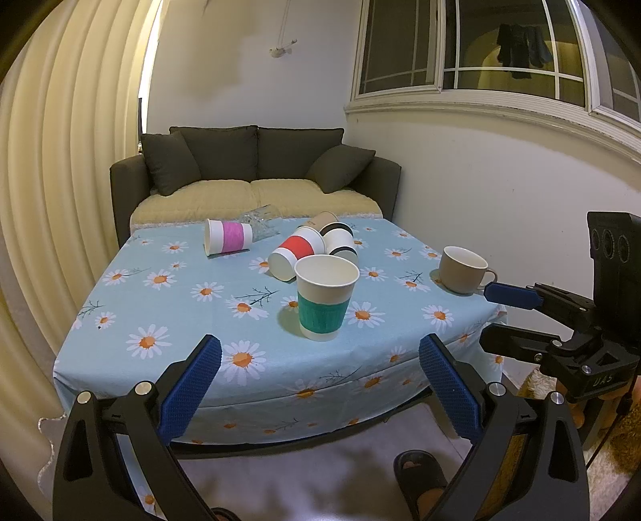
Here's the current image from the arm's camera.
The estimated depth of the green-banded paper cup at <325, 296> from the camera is 262 mm.
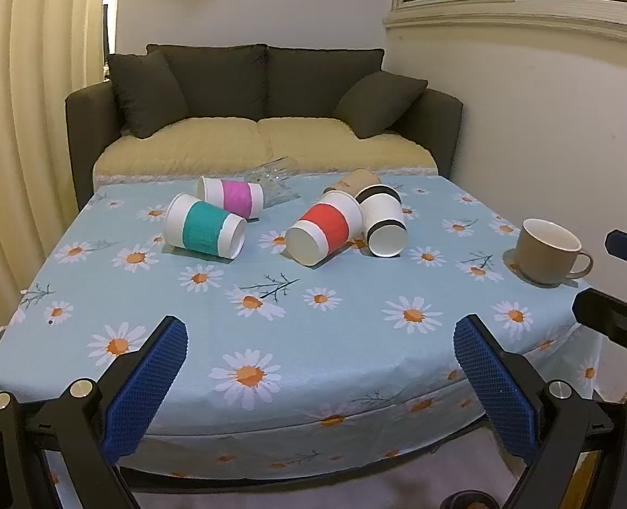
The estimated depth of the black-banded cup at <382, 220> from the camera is 425 mm.
